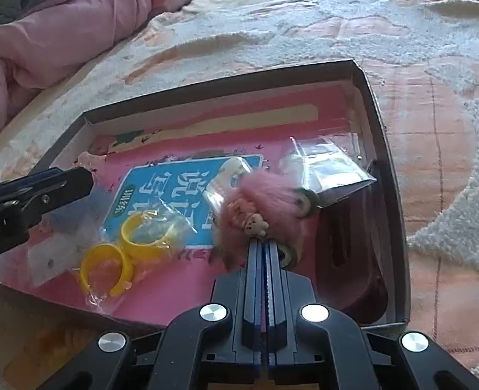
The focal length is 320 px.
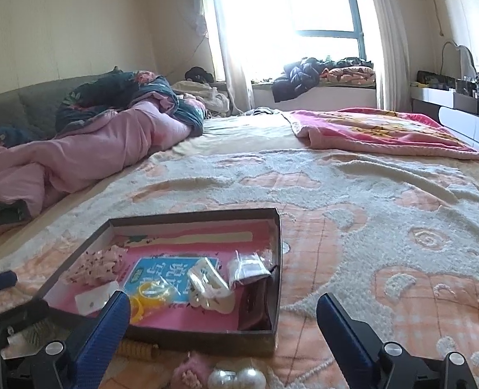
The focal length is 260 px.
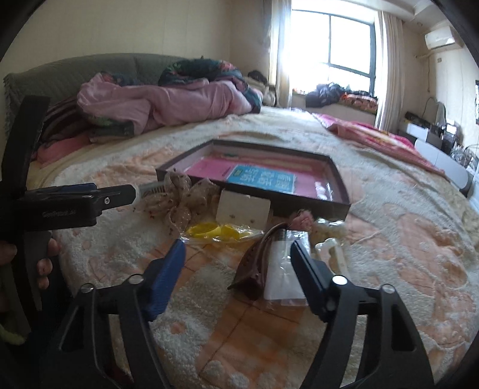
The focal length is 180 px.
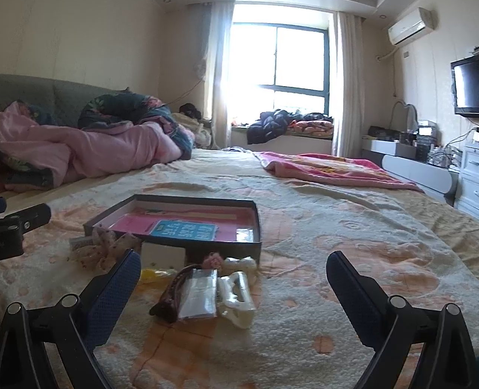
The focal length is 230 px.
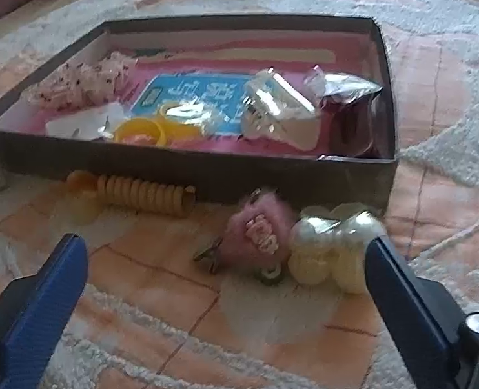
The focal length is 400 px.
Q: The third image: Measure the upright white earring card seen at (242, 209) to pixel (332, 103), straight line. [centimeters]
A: 284.8 cm
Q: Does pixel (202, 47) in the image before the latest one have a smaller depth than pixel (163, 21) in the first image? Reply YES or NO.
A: NO
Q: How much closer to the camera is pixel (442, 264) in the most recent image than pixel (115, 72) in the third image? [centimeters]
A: 67.3 cm
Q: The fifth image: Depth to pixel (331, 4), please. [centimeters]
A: 47.1 cm
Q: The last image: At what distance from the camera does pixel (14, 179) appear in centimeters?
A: 26.2 cm
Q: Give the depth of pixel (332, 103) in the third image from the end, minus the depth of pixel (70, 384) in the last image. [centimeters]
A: 209.0 cm
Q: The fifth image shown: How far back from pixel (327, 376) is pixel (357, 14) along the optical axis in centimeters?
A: 29.7 cm
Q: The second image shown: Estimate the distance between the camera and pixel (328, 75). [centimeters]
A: 248.6 cm
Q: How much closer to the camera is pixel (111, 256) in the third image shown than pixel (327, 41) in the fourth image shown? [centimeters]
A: 283.7 cm
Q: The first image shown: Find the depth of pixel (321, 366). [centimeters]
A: 6.7 cm
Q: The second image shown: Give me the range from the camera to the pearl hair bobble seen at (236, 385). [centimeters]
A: 14.4 cm
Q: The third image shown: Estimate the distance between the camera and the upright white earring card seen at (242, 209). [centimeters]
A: 22.8 cm
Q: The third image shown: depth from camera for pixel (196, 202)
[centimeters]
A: 22.5 cm
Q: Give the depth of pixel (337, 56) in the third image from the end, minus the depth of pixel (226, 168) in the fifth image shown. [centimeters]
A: 198.1 cm
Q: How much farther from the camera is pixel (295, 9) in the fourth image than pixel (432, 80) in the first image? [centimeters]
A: 222.7 cm
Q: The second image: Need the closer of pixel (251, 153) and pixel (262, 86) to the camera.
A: pixel (251, 153)
